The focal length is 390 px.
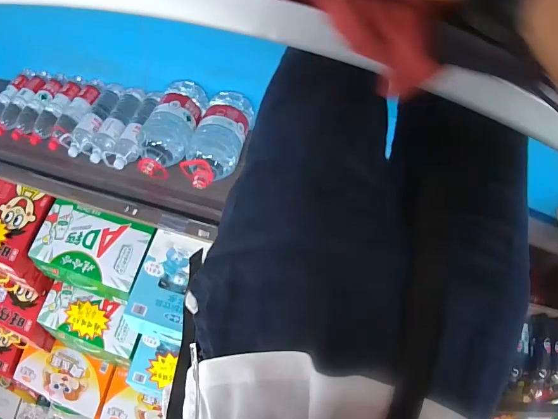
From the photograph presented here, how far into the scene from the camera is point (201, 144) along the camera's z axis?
3.754 feet

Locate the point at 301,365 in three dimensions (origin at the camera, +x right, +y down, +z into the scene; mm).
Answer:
(18, 117, 277)

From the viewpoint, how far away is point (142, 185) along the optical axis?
3.676 ft

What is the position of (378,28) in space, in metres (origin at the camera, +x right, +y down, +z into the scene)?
(0.057, -0.102, 0.198)

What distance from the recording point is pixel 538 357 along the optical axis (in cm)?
103.8

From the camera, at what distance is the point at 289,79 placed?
1.537 feet

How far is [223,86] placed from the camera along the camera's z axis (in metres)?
1.249

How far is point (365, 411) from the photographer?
0.878 ft

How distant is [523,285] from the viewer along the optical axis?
14.97 inches

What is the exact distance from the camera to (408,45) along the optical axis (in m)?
0.200

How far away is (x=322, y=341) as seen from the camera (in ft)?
0.978

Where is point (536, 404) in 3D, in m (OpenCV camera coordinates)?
(0.829, 0.613, 0.925)
